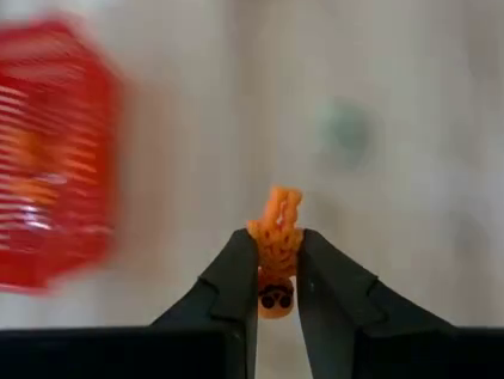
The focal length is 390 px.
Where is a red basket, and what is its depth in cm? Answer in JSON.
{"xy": [17, 212], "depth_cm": 26.9}
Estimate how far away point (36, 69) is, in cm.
26.2
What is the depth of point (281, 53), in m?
0.225
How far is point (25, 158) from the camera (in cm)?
26.2
